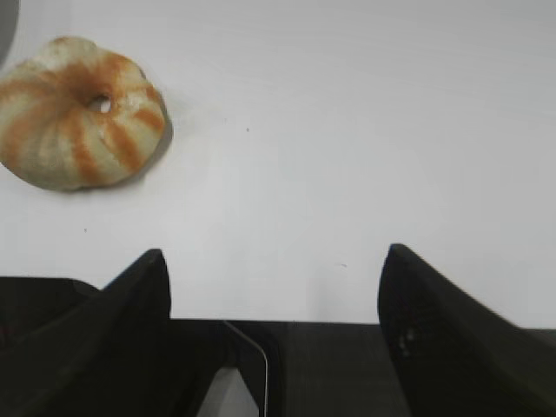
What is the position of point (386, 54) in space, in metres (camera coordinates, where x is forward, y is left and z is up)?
(0.303, -0.075, 0.098)

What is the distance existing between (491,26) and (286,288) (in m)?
0.231

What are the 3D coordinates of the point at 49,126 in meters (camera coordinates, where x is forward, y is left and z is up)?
(0.263, 0.141, 0.041)

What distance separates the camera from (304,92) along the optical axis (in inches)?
11.92

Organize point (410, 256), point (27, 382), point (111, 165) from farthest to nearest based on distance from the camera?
point (111, 165), point (410, 256), point (27, 382)

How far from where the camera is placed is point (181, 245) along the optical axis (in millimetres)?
290

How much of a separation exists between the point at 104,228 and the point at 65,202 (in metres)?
0.034

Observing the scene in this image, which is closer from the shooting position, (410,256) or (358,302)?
(410,256)

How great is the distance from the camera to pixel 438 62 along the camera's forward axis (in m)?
0.300

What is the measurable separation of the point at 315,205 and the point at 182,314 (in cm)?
11.4

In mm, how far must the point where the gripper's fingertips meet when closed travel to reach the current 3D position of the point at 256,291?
166

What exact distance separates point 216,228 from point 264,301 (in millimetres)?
58

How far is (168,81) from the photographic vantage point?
12.19 inches

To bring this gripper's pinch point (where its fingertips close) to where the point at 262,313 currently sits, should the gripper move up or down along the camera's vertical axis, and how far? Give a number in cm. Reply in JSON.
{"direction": "down", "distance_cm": 5.3}

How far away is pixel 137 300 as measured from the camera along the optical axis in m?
0.095

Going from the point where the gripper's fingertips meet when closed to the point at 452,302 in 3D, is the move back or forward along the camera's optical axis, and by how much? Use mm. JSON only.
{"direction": "back", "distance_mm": 32}

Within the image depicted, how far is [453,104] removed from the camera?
295 millimetres

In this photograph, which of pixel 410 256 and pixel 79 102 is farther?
pixel 79 102

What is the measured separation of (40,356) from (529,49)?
33.5cm

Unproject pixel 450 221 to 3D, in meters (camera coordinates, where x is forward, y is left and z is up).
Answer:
(0.284, -0.113, -0.019)

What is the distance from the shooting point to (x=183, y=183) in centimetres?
29.8

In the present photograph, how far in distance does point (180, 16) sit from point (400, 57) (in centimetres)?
16.3

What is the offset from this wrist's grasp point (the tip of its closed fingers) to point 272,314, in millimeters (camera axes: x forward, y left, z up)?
(157, 4, -54)

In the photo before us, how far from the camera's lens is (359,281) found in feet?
0.918

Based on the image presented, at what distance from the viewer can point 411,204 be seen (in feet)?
0.942

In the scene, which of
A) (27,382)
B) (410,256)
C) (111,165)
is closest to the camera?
(27,382)

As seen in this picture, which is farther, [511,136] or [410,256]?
[511,136]
